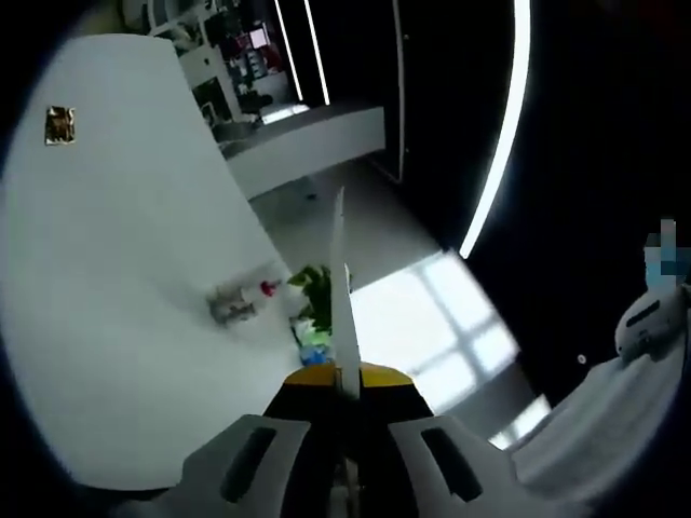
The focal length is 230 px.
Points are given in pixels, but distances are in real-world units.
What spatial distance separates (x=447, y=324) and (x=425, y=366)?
553 millimetres

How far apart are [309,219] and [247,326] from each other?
112.21 inches

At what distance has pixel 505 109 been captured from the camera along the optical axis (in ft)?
3.463

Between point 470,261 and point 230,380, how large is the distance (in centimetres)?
308.6

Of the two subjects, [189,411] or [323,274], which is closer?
[189,411]

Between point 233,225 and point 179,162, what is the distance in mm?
367

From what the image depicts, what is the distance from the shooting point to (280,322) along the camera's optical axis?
0.885 metres

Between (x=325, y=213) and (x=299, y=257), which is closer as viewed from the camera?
(x=299, y=257)

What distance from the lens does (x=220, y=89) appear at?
1.525 meters

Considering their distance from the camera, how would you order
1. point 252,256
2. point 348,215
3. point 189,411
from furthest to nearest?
point 348,215 > point 252,256 > point 189,411

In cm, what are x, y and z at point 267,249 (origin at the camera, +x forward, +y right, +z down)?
(126.9, -47.8, -5.4)

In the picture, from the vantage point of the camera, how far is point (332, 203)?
343.2 cm

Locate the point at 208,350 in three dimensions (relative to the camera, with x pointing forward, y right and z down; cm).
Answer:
(33.0, -25.1, 16.2)

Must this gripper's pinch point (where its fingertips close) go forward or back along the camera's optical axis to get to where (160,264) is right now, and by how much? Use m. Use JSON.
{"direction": "forward", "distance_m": 0.159}

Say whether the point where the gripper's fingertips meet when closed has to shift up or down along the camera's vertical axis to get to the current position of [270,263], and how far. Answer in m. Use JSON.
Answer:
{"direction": "up", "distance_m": 0.042}

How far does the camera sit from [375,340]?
2374 mm

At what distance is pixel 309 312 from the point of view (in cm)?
105.7

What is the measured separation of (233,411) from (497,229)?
2847 millimetres

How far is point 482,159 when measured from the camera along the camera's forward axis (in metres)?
2.124

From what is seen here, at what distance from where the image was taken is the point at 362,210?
3339 millimetres

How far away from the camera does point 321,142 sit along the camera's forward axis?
2708 millimetres

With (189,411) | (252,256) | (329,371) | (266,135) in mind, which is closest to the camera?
(329,371)

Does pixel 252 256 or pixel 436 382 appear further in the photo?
pixel 436 382

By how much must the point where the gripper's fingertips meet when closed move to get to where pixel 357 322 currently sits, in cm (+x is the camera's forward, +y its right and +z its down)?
(237.1, 9.3, 65.2)

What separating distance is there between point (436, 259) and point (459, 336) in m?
1.041

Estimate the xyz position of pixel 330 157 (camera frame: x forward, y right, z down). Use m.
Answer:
(2.938, -0.260, -1.409)

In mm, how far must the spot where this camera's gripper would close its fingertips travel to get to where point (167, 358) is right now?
276
